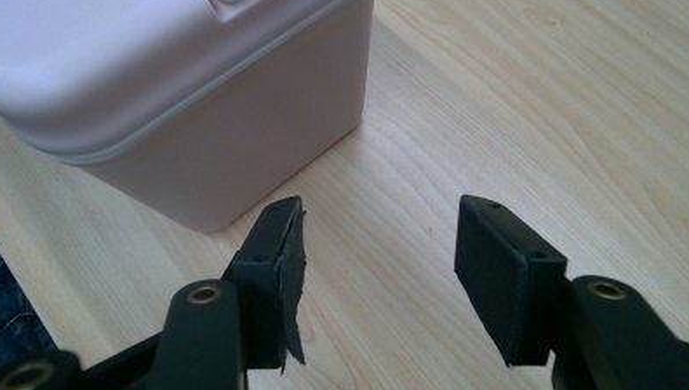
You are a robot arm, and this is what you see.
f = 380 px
depth from camera for the point at x=498, y=44
Answer: about 29.8 centimetres
Give me the depth of the box near x=181, y=101.
Answer: about 13.9 centimetres
Compute the depth of the point at x=453, y=32 in camera coordinates.
Answer: about 30.2 centimetres
Which is nearest the camera out of the point at x=604, y=77 and the point at x=566, y=237?
Answer: the point at x=566, y=237
distance from camera to the point at x=159, y=183?
Answer: about 17.0 centimetres
Distance of the point at x=373, y=270 from the lens?
Answer: about 24.3 centimetres
